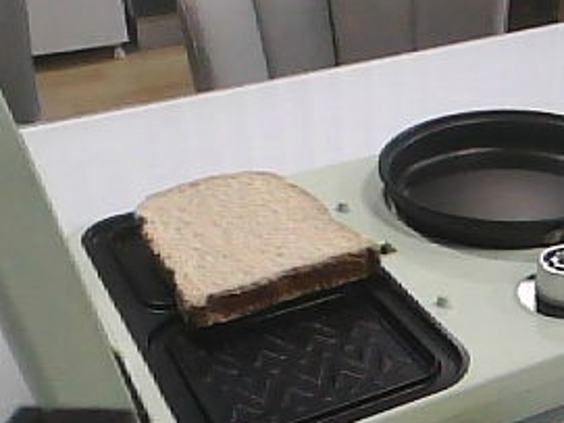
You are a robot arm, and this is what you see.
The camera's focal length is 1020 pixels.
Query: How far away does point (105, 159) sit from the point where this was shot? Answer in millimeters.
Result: 861 millimeters.
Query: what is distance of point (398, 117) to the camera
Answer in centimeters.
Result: 89.9 centimeters.
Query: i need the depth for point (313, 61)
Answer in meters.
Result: 1.527 meters.
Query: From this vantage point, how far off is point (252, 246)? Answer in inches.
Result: 21.9 inches.
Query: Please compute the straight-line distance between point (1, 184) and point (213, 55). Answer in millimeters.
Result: 1057 millimeters.
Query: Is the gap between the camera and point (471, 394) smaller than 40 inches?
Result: Yes.
